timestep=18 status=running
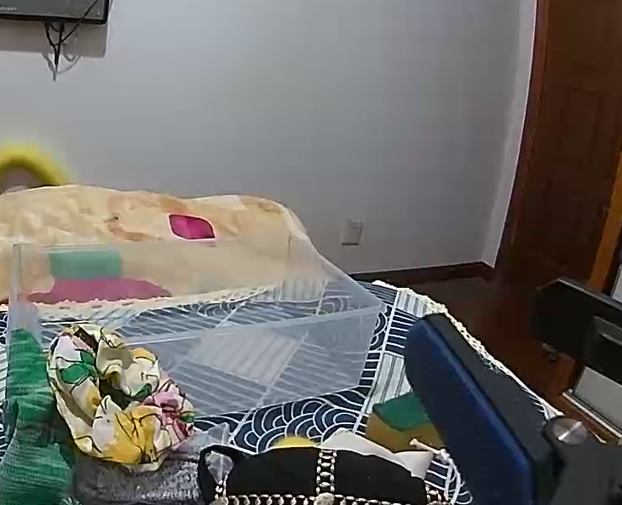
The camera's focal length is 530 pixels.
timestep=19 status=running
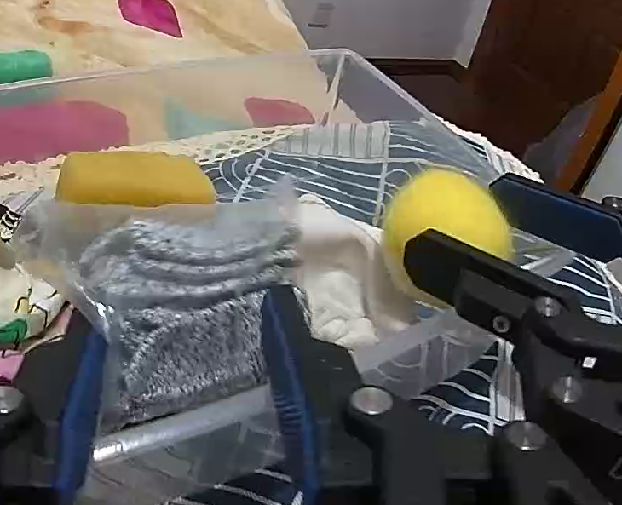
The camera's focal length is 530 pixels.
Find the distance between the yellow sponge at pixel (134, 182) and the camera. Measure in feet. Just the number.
0.6
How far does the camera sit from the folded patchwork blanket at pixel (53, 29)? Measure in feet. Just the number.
1.6
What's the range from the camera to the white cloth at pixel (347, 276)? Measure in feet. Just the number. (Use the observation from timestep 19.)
0.6
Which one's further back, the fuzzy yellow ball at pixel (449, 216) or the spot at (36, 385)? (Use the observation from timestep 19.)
fuzzy yellow ball at pixel (449, 216)
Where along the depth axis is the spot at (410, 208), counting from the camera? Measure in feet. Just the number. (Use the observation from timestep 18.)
7.5
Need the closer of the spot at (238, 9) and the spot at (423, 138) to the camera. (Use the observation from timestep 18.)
spot at (238, 9)
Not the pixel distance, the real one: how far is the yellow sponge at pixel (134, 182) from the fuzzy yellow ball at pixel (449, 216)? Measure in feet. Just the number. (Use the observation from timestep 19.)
0.4
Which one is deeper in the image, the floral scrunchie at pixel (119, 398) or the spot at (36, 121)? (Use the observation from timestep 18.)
spot at (36, 121)
